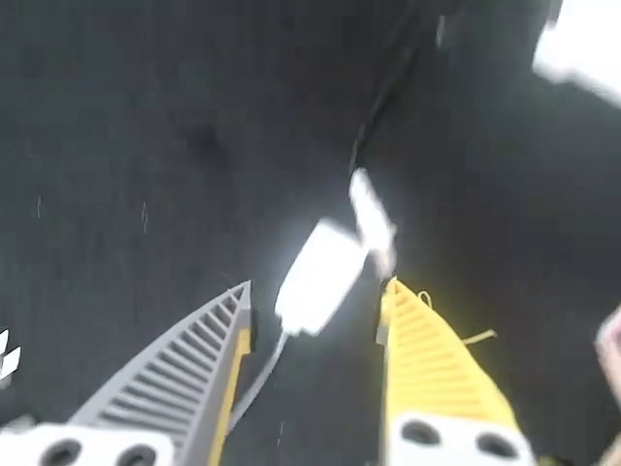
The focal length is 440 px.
For the plug at (371, 218) versus point (116, 438), the deeper object is the plug at (371, 218).
Point (59, 396) is at a depth of 26.6 cm.
A straight line from the plug at (371, 218) to point (116, 438) would be 18.4 cm long.
From the lens, point (463, 169) is about 23.1 cm away.
The distance from the camera to point (186, 210) is 24.9 cm.
In this image, the depth of point (542, 126) is roughly 22.4 cm.
The distance from the camera to point (114, 104) is 25.1 cm.
